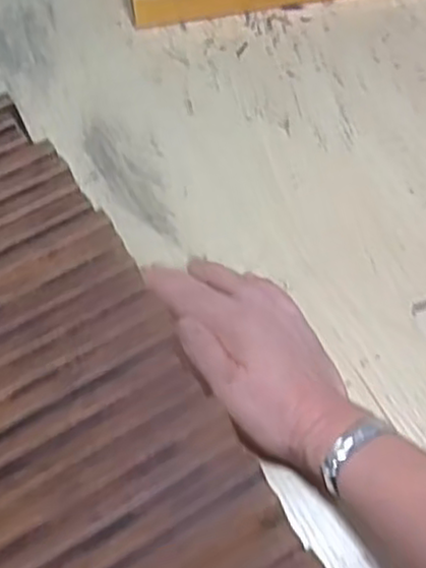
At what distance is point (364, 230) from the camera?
52.5cm

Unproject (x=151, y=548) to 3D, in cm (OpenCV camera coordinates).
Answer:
(-3.1, 13.7, 38.2)

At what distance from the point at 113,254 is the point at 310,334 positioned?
0.440 ft

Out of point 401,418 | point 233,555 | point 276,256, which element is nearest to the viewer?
point 233,555

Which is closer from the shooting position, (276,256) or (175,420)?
(175,420)

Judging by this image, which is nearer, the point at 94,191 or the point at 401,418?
the point at 401,418

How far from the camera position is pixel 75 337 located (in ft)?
1.420

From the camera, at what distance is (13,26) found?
616mm

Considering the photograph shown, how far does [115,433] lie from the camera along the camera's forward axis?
16.08 inches

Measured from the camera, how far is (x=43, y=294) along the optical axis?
0.446 m

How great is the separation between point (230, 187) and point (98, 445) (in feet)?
0.731

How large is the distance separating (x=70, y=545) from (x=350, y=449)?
15.4cm

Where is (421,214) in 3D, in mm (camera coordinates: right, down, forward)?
(152, -50, 528)

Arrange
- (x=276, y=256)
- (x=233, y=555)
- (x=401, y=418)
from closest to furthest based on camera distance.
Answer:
(x=233, y=555)
(x=401, y=418)
(x=276, y=256)

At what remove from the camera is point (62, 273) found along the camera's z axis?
451mm

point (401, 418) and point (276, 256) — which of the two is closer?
point (401, 418)

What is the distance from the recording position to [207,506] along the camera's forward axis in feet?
1.278

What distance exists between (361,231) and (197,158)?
0.134m

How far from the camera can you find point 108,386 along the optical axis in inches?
16.55

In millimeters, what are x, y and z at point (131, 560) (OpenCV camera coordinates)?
(-41, 142, 380)

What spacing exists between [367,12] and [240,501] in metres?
0.431

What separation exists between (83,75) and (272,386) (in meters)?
0.319

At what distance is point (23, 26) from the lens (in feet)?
2.022
